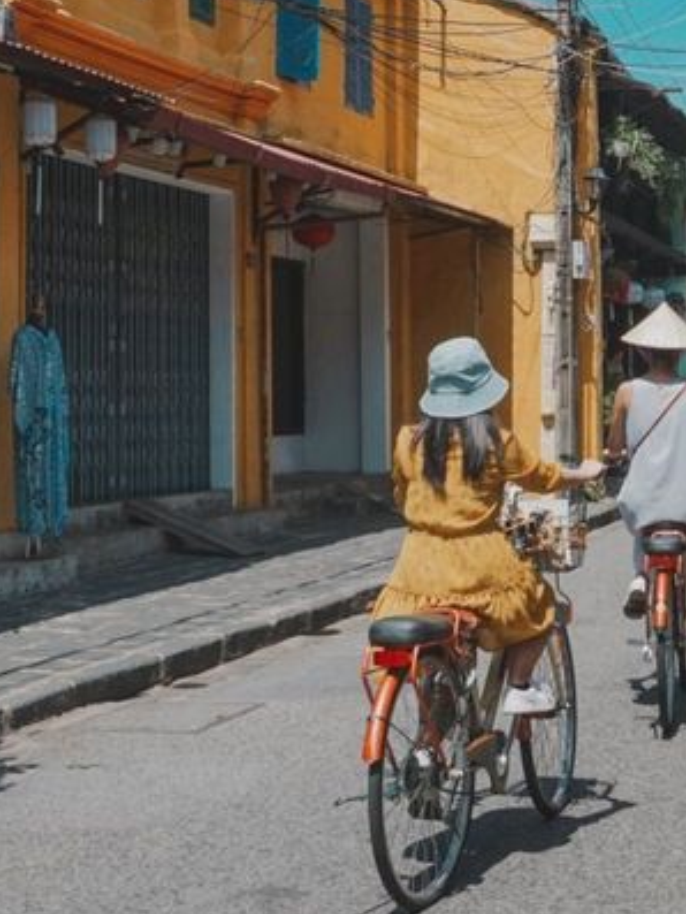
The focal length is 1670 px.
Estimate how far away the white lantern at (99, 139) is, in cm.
1242.2
